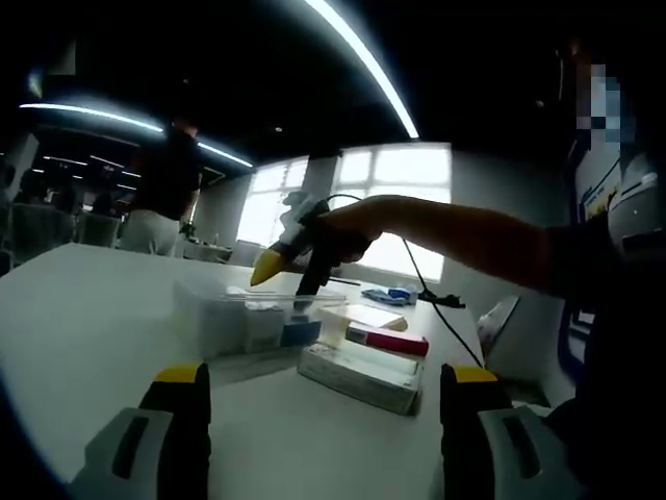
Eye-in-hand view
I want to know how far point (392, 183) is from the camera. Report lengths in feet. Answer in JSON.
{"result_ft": 8}

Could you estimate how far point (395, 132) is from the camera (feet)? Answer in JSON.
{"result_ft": 8}

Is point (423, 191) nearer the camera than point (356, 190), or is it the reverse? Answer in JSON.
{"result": "point (423, 191)"}

